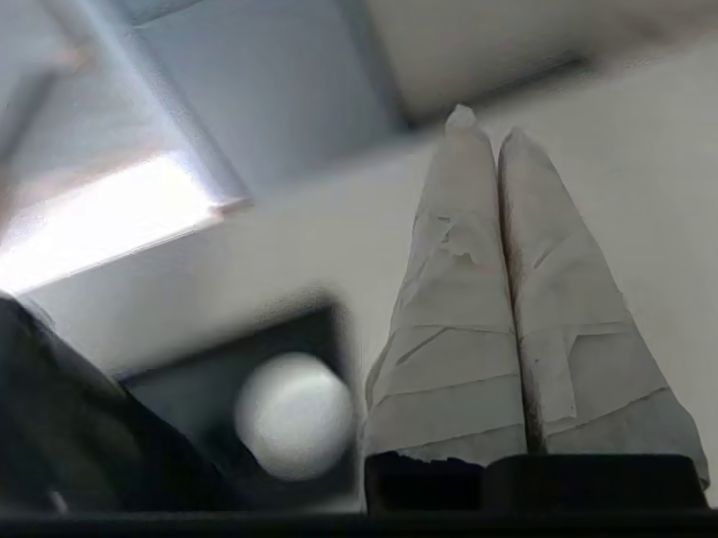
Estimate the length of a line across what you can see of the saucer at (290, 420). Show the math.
Real size ≈ 9.8 cm
Edge pixels: (255, 456), (336, 376)
Size in the image = √((336 - 255)² + (456 - 376)²) = 114 px
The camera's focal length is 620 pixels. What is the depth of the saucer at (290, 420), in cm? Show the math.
Distance = focal length × real size / size in the image = 620 × 9.8 / 114 = 53.3 cm
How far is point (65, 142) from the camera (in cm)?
292.7
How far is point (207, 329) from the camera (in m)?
0.698
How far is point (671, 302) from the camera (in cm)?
57.0
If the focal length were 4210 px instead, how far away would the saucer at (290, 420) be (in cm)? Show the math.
Distance = focal length × real size / size in the image = 4210 × 9.8 / 114 = 361.9 cm
